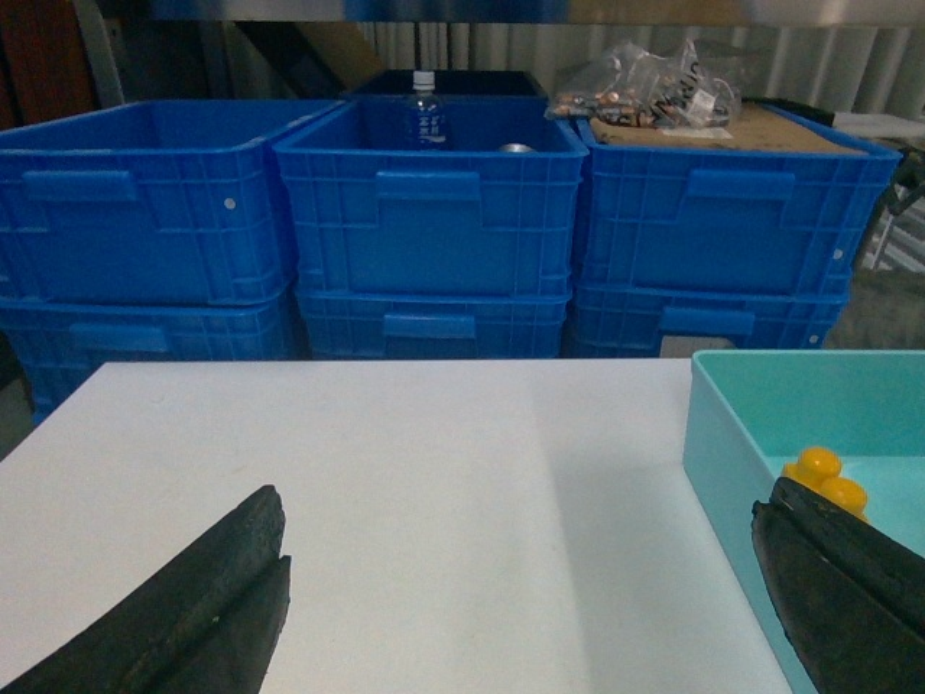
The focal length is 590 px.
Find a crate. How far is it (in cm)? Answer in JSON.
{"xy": [470, 220], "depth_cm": 59.7}
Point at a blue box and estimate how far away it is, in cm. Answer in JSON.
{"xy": [762, 405], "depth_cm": 46.0}
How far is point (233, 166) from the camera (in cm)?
53.3
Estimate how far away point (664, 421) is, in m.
0.530
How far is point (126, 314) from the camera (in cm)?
61.1
